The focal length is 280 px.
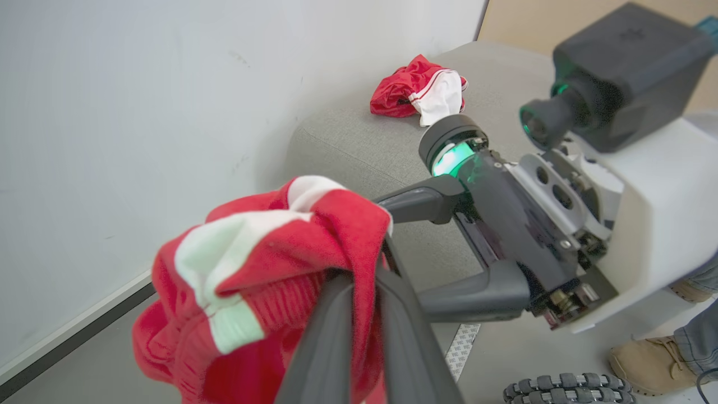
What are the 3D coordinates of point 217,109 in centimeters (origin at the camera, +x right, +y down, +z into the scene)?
(-29.4, -21.5, 56.0)

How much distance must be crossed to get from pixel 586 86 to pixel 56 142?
23.84 inches

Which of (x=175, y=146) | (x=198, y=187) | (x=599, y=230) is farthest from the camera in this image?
(x=198, y=187)

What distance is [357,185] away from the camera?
0.522 meters

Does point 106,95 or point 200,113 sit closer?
point 106,95

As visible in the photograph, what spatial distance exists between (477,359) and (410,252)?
12.01 inches

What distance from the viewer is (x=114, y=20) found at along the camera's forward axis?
370mm

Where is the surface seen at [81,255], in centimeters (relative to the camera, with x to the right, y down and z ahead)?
(-51.3, 7.8, 48.3)

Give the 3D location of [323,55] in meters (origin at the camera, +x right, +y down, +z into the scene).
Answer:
(-0.094, -0.415, 0.710)

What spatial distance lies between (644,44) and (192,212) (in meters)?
0.730

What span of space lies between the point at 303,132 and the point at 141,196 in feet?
1.121

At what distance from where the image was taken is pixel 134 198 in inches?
20.19

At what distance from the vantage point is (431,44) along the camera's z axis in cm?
113.2

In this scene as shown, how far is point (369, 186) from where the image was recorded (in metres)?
0.511

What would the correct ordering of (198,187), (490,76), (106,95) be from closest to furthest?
(106,95) < (198,187) < (490,76)

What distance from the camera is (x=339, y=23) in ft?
2.295

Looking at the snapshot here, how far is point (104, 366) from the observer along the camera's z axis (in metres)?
0.523

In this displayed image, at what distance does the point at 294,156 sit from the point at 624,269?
587mm

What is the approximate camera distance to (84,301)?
524 millimetres

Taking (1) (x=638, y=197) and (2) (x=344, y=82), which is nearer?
(1) (x=638, y=197)

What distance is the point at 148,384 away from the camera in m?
0.504

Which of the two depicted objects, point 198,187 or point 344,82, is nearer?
point 198,187

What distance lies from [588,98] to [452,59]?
3.039 ft
